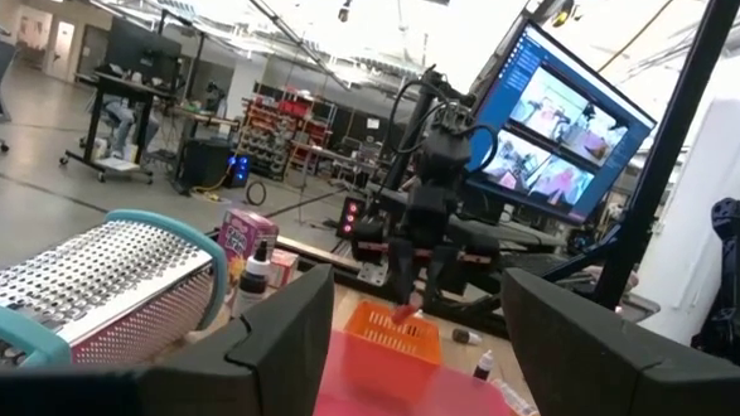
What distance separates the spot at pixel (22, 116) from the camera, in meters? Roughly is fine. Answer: approximately 3.73 meters
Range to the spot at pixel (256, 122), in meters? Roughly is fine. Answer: approximately 4.25 meters
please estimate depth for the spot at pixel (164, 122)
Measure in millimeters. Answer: approximately 3929 millimeters
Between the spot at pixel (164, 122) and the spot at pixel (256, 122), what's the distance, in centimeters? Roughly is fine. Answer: approximately 85 centimeters
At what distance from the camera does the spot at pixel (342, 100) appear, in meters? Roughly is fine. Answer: approximately 4.36 meters
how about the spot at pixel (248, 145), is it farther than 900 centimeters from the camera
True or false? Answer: false
